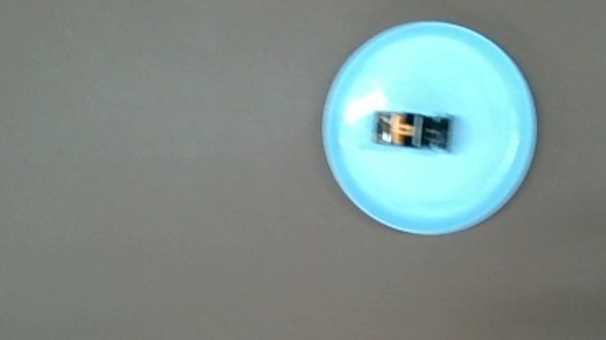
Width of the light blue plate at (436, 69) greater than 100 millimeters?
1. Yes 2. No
1
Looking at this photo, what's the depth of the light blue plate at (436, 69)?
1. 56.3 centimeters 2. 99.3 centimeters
1
